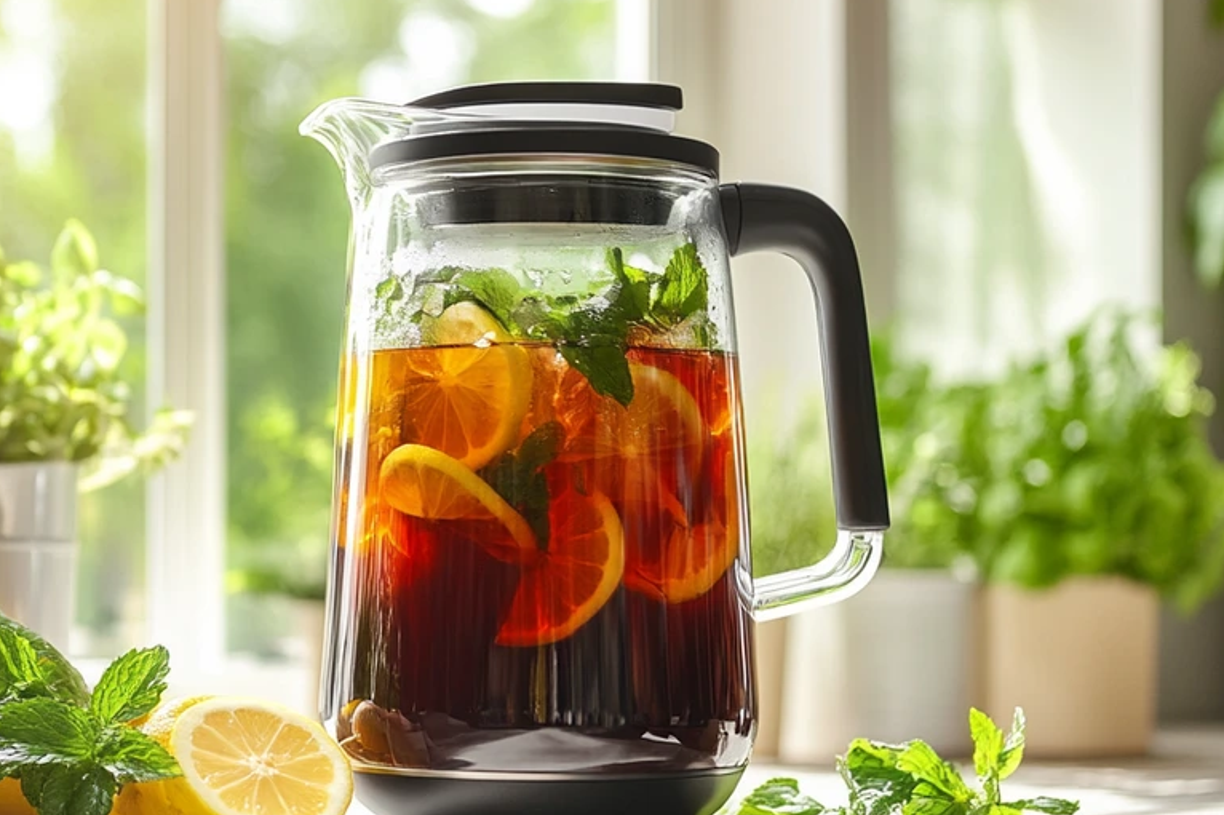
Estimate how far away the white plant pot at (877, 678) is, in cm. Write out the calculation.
Endpoints: (783, 665), (974, 665)
Actual span ~ 15.5 cm
Span in the image = 974 - 783 = 191 px
Focal length ~ 2050 px
Depth = focal length * actual span / span in the image = 2050 * 15.5 / 191 = 166.4 cm
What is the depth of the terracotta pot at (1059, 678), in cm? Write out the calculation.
Endpoints: (1072, 578), (1072, 757)
Actual span ~ 15.4 cm
Span in the image = 757 - 578 = 179 px
Depth = focal length * actual span / span in the image = 2050 * 15.4 / 179 = 176.4 cm
